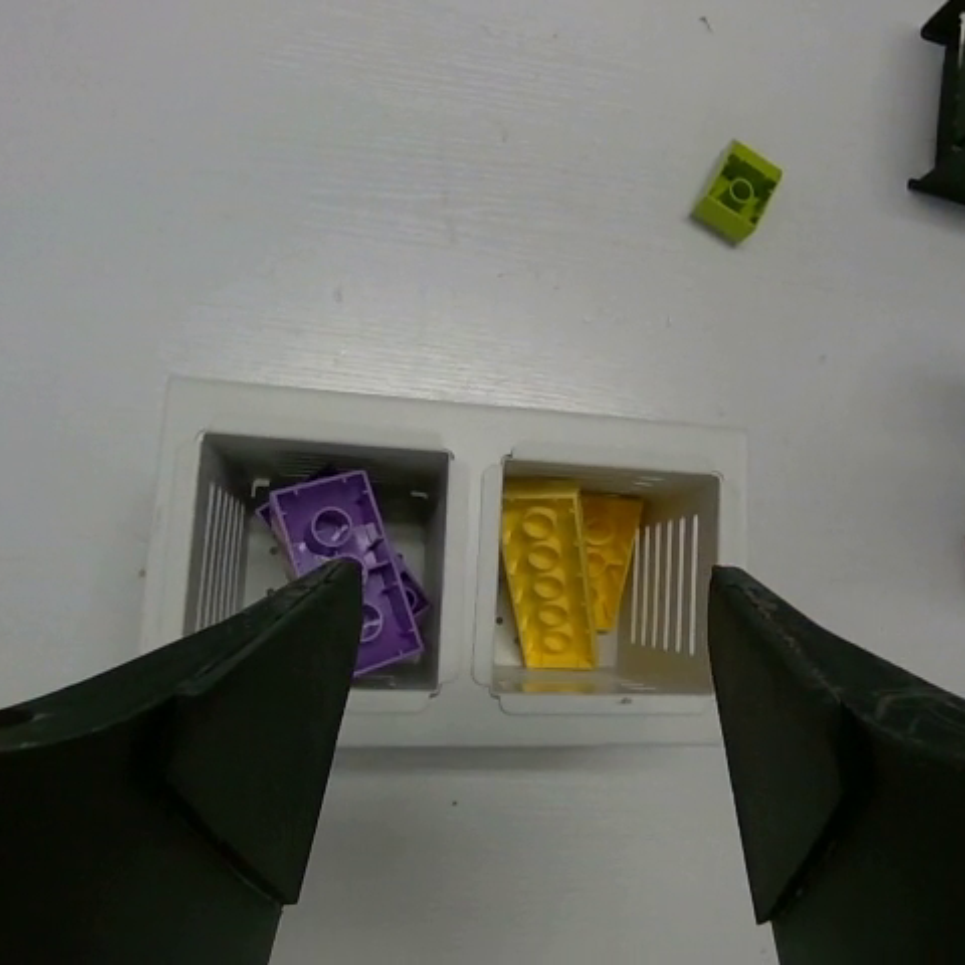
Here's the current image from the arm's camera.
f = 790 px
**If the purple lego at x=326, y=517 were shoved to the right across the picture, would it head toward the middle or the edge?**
the middle

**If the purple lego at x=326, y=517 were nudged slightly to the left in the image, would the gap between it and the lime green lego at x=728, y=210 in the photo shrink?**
no

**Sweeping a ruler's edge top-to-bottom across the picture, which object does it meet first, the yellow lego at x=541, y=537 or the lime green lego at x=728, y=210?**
the lime green lego

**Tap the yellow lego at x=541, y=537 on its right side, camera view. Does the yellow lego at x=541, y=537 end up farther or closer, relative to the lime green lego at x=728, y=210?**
farther

